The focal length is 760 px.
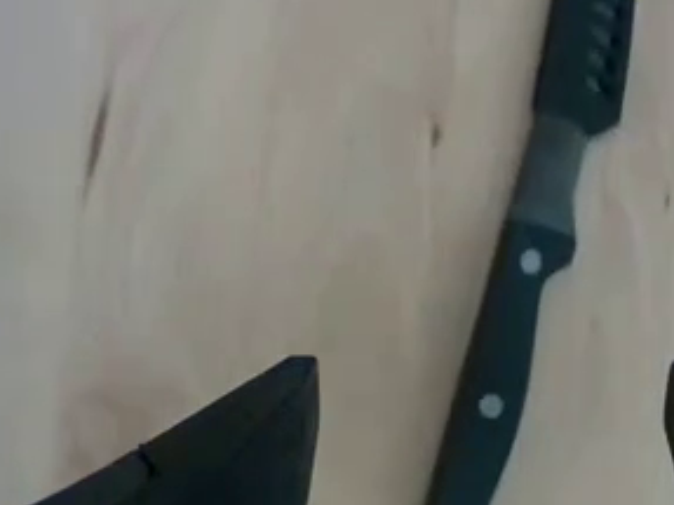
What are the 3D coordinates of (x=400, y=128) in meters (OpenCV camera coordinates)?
(0.018, -0.034, 0.206)

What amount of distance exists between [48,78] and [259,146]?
2.18 inches

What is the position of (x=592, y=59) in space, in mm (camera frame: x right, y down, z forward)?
(70, -52, 201)

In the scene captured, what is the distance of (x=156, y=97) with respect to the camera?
20.4 cm

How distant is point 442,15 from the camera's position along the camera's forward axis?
0.21 metres

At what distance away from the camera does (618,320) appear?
0.21 metres

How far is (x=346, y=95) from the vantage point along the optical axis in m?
0.21

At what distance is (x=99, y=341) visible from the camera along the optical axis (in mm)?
203

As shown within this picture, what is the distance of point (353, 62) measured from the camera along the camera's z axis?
0.676 feet

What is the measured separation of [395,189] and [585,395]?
7.9cm

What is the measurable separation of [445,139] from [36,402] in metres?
0.13

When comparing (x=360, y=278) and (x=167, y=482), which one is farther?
(x=360, y=278)

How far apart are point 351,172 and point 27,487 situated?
0.380ft

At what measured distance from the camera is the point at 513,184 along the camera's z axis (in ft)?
0.68

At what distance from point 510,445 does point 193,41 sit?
0.14 m

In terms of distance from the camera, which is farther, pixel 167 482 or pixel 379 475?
pixel 379 475

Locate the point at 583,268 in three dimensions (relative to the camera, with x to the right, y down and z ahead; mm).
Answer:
(70, 5, 208)

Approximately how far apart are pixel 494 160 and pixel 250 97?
2.68 inches

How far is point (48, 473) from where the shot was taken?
202 millimetres

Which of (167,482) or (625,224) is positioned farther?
(625,224)

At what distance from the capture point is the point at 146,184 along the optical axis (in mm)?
203
